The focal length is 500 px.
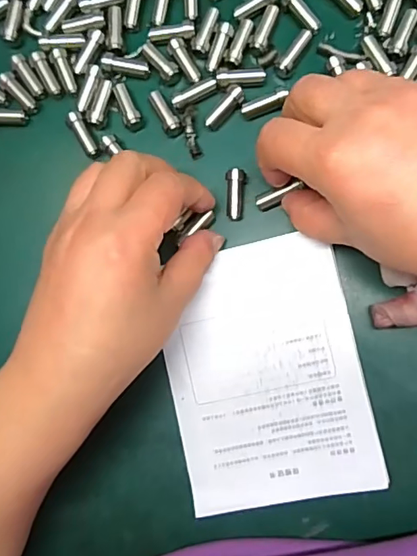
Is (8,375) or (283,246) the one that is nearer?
(8,375)

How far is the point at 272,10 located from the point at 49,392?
23.3 cm

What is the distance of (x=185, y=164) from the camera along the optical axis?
0.291 metres

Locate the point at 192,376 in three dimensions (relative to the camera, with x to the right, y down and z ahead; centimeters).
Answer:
(-0.9, 5.5, 28.0)

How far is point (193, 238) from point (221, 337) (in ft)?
0.188

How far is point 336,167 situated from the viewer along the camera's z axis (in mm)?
201

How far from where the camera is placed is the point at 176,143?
0.294m

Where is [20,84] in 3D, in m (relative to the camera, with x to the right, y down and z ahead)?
(-0.111, -0.114, 0.306)

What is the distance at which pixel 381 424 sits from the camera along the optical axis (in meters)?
0.259

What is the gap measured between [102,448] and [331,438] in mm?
128

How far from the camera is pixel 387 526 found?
252 mm

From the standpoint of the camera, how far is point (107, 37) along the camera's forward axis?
298 millimetres

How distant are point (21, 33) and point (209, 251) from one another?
18.1 cm

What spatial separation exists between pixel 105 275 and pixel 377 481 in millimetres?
169

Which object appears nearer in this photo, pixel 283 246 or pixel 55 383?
pixel 55 383

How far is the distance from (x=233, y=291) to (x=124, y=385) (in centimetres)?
8.1

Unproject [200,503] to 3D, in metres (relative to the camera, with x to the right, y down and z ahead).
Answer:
(-0.004, 0.123, 0.270)

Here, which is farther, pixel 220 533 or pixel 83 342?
pixel 220 533

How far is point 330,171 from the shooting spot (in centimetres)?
20.3

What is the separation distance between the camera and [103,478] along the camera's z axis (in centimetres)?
28.4

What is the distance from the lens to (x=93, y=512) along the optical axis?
283mm
